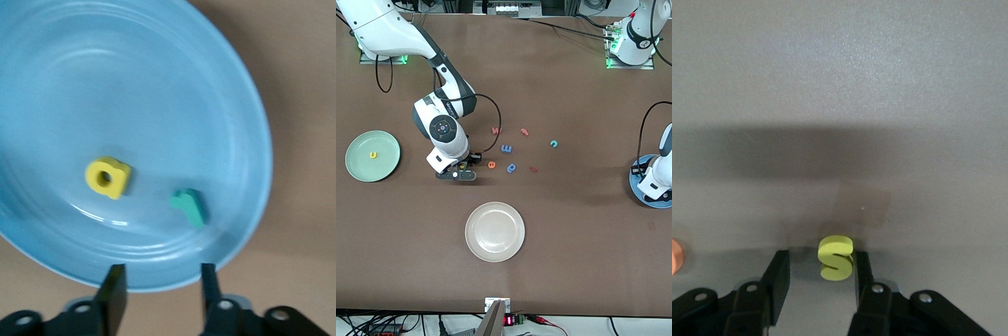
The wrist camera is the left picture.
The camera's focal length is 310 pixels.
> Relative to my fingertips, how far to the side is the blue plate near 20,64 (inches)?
left by 3.2in
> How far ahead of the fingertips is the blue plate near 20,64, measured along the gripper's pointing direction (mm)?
22mm
